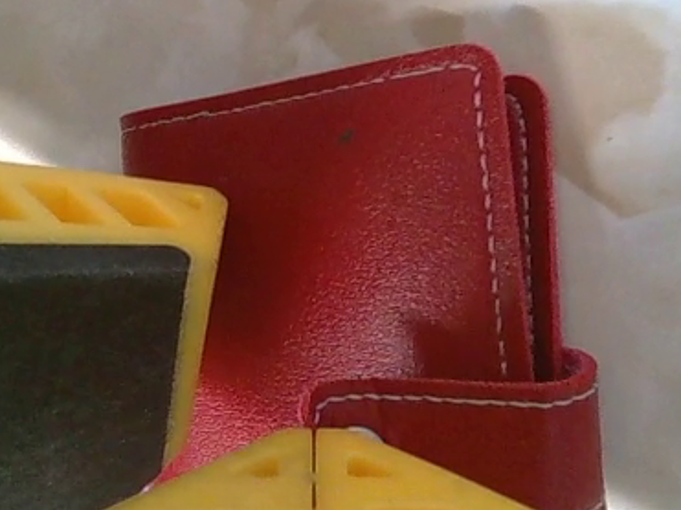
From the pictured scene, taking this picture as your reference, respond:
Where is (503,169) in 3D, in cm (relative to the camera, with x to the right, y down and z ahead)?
(2.3, -1.2, 10.0)

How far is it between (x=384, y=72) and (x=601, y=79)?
0.032 metres

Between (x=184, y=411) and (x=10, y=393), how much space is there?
0.031m

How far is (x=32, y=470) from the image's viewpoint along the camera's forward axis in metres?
0.077

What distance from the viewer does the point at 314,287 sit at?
114mm

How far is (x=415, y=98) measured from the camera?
104 mm

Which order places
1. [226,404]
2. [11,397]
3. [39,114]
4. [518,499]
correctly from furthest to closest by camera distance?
[39,114] → [226,404] → [518,499] → [11,397]

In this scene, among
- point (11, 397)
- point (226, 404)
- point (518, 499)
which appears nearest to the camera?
point (11, 397)

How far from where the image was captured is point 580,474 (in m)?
0.098

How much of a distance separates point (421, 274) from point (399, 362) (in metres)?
0.014

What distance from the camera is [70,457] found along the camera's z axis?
8.2 centimetres

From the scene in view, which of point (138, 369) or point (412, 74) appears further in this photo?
point (412, 74)

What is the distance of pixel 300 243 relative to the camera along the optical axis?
11.5 cm

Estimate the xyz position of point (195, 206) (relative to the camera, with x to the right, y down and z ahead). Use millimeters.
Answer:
(-22, -7, 109)

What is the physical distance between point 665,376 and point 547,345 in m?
0.018

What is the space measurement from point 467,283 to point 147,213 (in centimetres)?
4.6

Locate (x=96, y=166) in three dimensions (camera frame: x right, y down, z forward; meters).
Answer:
(-0.053, -0.019, 0.152)

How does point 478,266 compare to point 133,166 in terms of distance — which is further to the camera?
point 133,166

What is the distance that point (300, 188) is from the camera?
0.114m

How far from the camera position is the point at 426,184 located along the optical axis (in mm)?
105

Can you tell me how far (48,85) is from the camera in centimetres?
15.6

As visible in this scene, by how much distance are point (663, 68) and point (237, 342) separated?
78 millimetres

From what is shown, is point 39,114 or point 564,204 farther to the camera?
point 39,114
